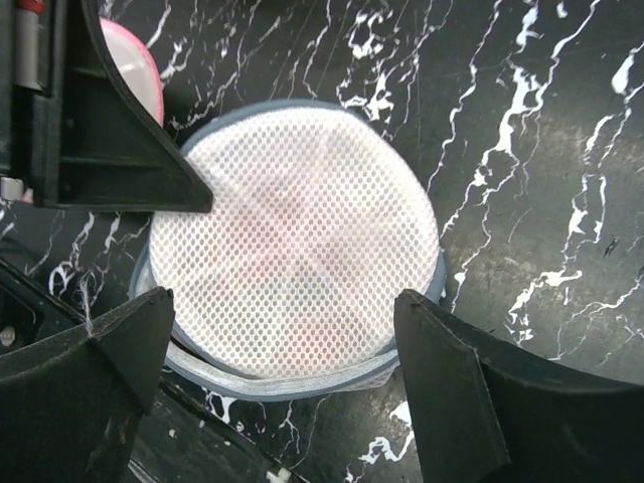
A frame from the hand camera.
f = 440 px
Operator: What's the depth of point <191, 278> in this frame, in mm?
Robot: approximately 240 mm
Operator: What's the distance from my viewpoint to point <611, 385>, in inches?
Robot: approximately 2.6 in
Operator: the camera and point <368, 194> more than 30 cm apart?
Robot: no
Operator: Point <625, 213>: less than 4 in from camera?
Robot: no
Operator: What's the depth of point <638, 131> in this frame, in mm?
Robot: approximately 281 mm
